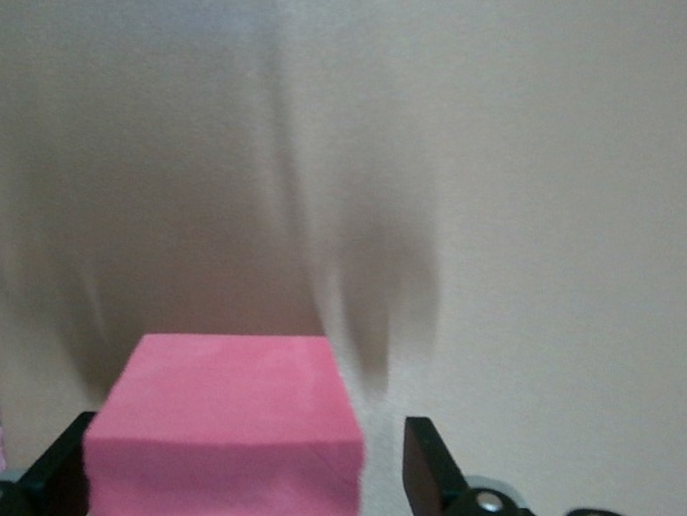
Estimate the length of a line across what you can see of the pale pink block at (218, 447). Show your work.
True size ≈ 6.0 cm
Opposite edges: (85, 447), (362, 447)
Size in the image = 362 − 85 = 277 px
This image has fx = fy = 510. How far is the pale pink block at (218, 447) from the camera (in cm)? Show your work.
Depth = focal length × true size ÷ size in the image = 510 × 6.0 ÷ 277 = 11.0 cm
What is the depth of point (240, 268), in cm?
15.9
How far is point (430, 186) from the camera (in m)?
0.156
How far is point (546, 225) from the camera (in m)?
0.161
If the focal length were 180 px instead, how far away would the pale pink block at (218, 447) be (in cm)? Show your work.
Depth = focal length × true size ÷ size in the image = 180 × 6.0 ÷ 277 = 3.9 cm
